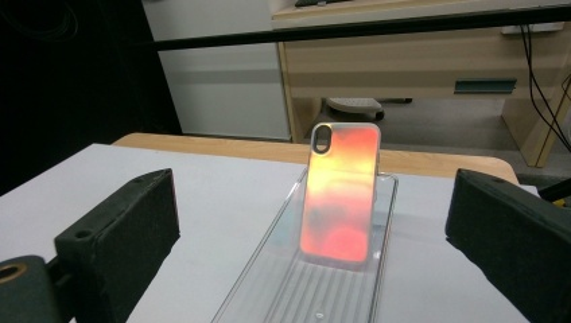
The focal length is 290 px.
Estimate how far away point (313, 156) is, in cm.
32.2
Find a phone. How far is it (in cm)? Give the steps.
Position in the image: (345, 143)
Edges: (332, 258), (348, 123)
Size in pixels = sqrt((348 - 332)^2 + (258 - 123)^2) = 136 px
Real size ≈ 14.3 cm
Distance from the camera = focal length * real size / size in pixels = 290 * 14.3 / 136 = 30.5 cm
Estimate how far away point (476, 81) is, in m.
1.211
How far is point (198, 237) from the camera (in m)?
0.363
